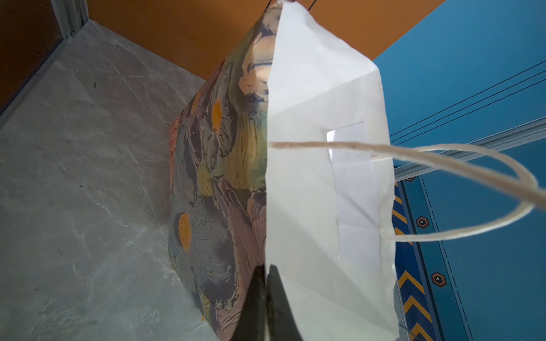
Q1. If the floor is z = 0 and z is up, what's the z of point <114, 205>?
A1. about 0.0 cm

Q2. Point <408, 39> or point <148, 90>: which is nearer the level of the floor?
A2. point <148, 90>

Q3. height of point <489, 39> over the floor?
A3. about 46.5 cm

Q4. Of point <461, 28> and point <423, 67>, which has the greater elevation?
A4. point <461, 28>

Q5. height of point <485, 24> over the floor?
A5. about 46.9 cm

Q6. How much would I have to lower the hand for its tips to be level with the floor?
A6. about 35.2 cm

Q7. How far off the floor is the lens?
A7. about 44.3 cm

